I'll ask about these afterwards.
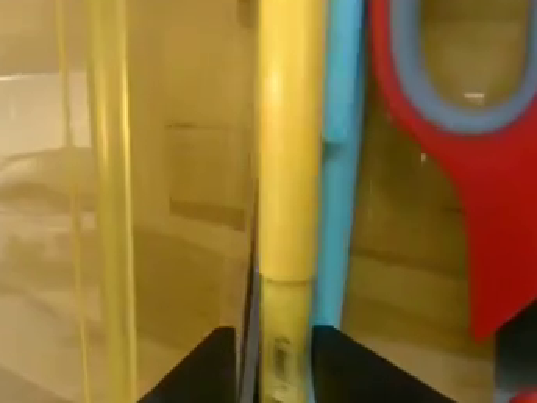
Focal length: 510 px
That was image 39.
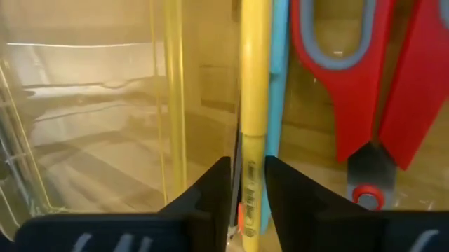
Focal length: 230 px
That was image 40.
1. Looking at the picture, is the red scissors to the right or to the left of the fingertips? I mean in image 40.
Right
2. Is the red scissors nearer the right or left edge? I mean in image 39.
Right
